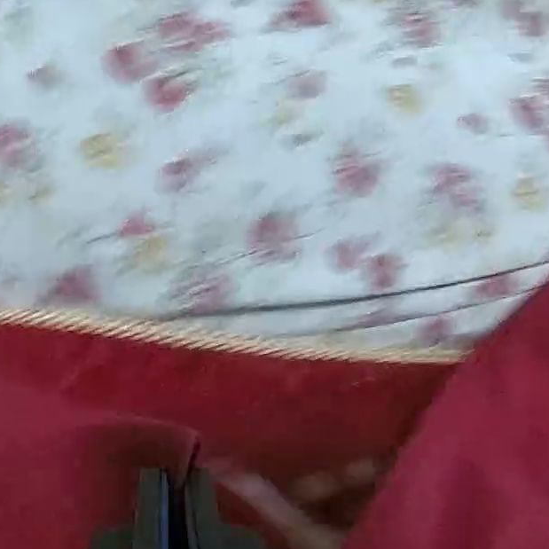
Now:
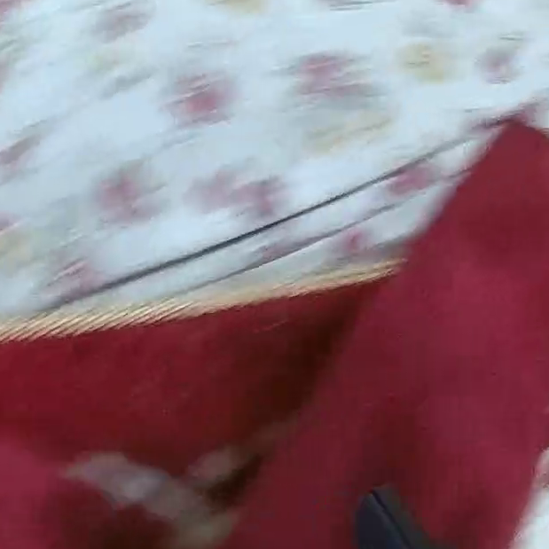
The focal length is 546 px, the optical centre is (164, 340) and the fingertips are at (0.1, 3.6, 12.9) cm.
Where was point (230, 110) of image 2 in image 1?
[373, 190]
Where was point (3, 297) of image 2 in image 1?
[131, 294]
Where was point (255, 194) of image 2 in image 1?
[378, 266]
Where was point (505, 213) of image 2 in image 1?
out of view
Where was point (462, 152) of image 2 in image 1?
[537, 273]
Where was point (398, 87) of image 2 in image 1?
[503, 208]
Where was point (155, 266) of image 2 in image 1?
[278, 305]
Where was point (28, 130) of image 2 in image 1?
[200, 152]
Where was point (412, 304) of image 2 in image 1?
[483, 387]
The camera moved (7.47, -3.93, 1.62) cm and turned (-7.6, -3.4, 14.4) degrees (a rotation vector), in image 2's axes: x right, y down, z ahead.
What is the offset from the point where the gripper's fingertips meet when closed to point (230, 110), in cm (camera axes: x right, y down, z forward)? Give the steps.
In image 1: (373, 190)
Lens distortion: too large to triangulate
Depth ~ 24.7 cm
Right of the camera ~ 3.2 cm
Down from the camera ~ -11.2 cm
Offset = (right, down, depth) - fingertips = (3.2, -11.2, 24.7) - (0.1, 3.6, 12.9) = (3.1, -14.8, 11.8) cm
Between the fingers? no
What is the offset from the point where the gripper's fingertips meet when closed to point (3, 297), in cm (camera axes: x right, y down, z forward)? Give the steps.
In image 1: (131, 294)
Lens distortion: small
Without the rotation = (131, 294) rotated by (7.6, 3.4, -14.4) degrees = (143, 227)
Parallax in x = 143 - 3 = 140 px
Pixels from centre = 143 - 164 = -21 px
Depth = (focal length * move right - pixels from centre * move ahead) / parallax = (546 * 7.47 - (-21) * 1.62) / 140 = (4078.62 - (-34.02)) / 140 = 4112.64 / 140 = 29.4 cm
Right of the camera ~ -9.0 cm
Down from the camera ~ -2.4 cm
Offset = (right, down, depth) - fingertips = (-9.0, -2.4, 29.4) - (0.1, 3.6, 12.9) = (-9.1, -6.0, 16.5) cm
Between the fingers? no
